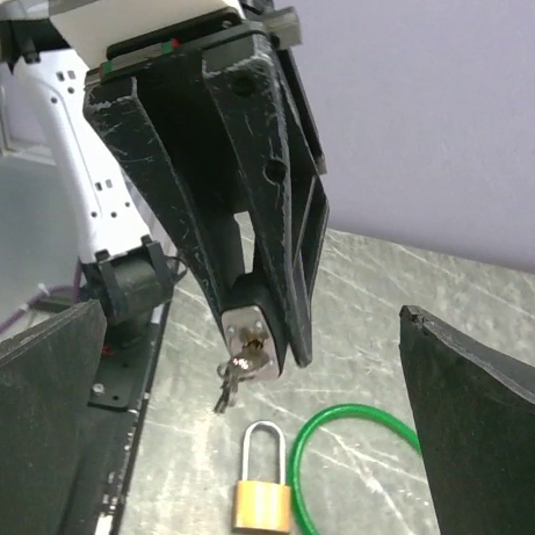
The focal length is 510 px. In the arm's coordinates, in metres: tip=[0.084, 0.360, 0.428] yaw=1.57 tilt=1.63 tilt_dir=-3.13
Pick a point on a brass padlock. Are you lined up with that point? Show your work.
Brass padlock: at (262, 503)
Where the gripper would land if lowered vertically: below the image
Offset right in the image ≈ 0.097 m
Offset up in the image ≈ 0.073 m
Image right, in the arm's axes = (cos(yaw), sin(yaw)) = (cos(1.57), sin(1.57)) = (0.001, 1.000)
Image up, in the arm's axes = (-sin(yaw), cos(yaw)) = (-1.000, 0.001)
Move = offset right * image right + offset up * image up = 0.097 * (0.001, 1.000) + 0.073 * (-1.000, 0.001) = (-0.073, 0.097) m
Target = tip + move = (0.084, 0.360) + (-0.073, 0.097) = (0.011, 0.457) m
Length of the move = sqrt((-0.073)^2 + 0.097^2) = 0.121 m
Lined up (within 0.02 m)? 0.121 >= 0.02, so no
